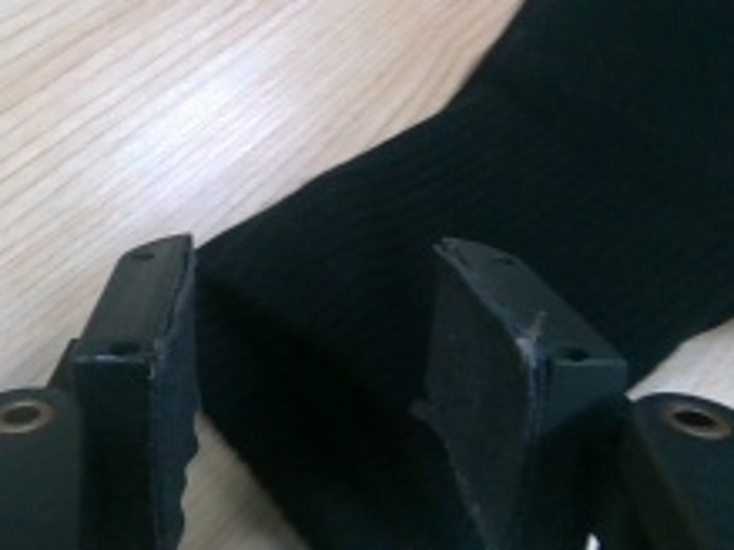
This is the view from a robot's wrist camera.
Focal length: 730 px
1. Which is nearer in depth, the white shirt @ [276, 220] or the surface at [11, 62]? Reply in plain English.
I can't answer that: there isn't a white shirt in the photo.
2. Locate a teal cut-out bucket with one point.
I can't find the teal cut-out bucket in this picture.
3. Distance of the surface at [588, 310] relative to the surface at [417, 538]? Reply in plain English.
From the surface at [417, 538] to the surface at [588, 310] it is 2.3 inches.
